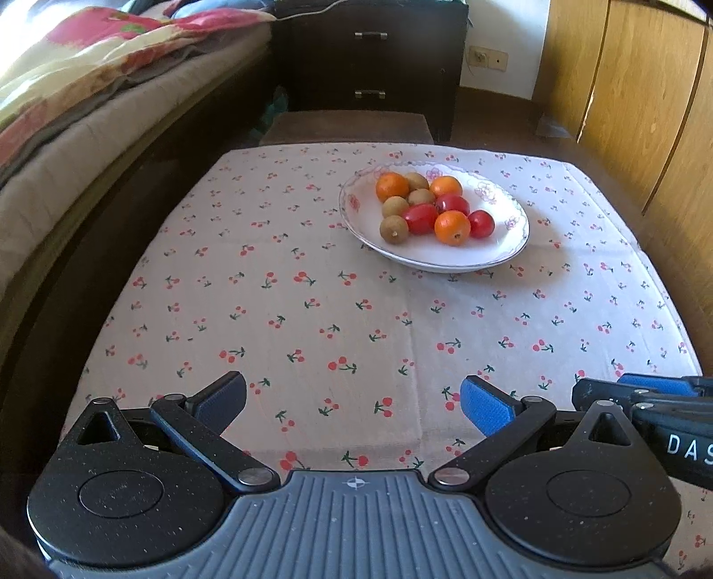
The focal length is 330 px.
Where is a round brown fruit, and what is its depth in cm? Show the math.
Position in the image: (395, 228)
Edge pixels: (379, 230), (408, 230)
Size in pixels = 408 - 379 = 29 px
True size ≈ 2.5 cm
Depth = focal length · true size / size in pixels = 330 · 2.5 / 29 = 28.4 cm
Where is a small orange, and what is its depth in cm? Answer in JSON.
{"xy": [451, 228], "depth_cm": 28.1}
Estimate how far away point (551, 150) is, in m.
1.058
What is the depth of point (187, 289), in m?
0.268
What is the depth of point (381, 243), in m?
0.298
